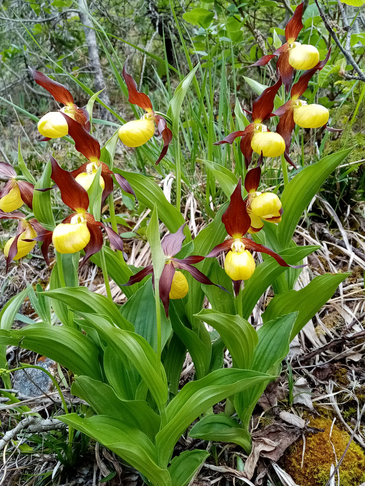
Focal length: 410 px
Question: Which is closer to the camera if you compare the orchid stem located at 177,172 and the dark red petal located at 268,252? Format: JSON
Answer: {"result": "dark red petal"}

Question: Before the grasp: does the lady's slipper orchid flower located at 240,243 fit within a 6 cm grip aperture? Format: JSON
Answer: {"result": false}

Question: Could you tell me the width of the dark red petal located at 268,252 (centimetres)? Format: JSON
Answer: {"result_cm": 0.6}

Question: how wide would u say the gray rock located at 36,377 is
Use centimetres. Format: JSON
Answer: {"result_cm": 4.9}

